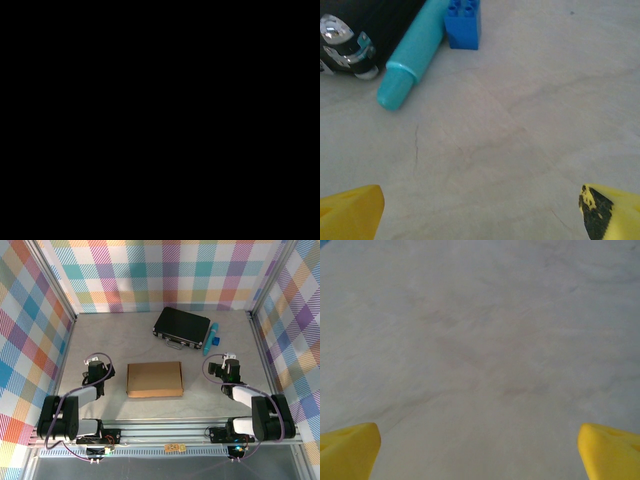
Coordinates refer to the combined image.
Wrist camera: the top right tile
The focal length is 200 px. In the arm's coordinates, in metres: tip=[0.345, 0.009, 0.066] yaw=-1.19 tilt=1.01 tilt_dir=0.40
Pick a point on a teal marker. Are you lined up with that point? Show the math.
Teal marker: pixel (415, 52)
Spot straight below the gripper: (483, 210)
Gap right in the image ≈ -0.060 m
Gap up in the image ≈ 0.130 m
Image right, in the arm's axes = (cos(yaw), sin(yaw)) = (cos(-1.19), sin(-1.19)) = (0.372, -0.928)
Image up, in the arm's axes = (-sin(yaw), cos(yaw)) = (0.928, 0.372)
Move = gap right * image right + gap up * image up = -0.060 * (0.372, -0.928) + 0.130 * (0.928, 0.372) = (0.098, 0.104) m
Target = tip + move = (0.345, 0.009) + (0.098, 0.104) = (0.443, 0.113) m
Distance to move = sqrt(0.098^2 + 0.104^2) = 0.143 m
Lined up (within 0.02 m)? 0.143 >= 0.02, so no
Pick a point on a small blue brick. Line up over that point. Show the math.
Small blue brick: pixel (464, 22)
Spot straight below the gripper: (483, 210)
Gap right in the image ≈ -0.015 m
Gap up in the image ≈ 0.161 m
Image right, in the arm's axes = (cos(yaw), sin(yaw)) = (cos(-1.19), sin(-1.19)) = (0.372, -0.928)
Image up, in the arm's axes = (-sin(yaw), cos(yaw)) = (0.928, 0.372)
Move = gap right * image right + gap up * image up = -0.015 * (0.372, -0.928) + 0.161 * (0.928, 0.372) = (0.144, 0.074) m
Target = tip + move = (0.345, 0.009) + (0.144, 0.074) = (0.489, 0.083) m
Distance to move = sqrt(0.144^2 + 0.074^2) = 0.162 m
Lined up before moving (within 0.02 m)? 0.162 >= 0.02, so no
